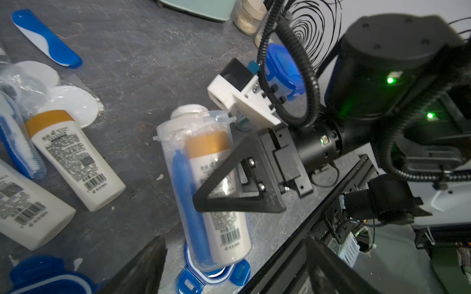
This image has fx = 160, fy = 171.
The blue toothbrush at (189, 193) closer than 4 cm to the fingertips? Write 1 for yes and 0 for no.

0

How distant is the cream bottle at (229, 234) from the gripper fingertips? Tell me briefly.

6.4 cm in a straight line.

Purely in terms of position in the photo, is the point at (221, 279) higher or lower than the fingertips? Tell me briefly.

The point at (221, 279) is lower in the photo.

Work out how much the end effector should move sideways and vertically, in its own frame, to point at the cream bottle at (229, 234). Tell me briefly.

Shift 0.4 cm left and 4.9 cm down.

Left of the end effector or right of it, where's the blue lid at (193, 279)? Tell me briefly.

left

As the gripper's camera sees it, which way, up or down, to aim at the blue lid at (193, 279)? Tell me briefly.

Direction: down.

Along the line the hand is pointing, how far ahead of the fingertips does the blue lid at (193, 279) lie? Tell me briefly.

5.5 cm more.

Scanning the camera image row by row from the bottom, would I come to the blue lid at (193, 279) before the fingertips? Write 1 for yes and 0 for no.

1.

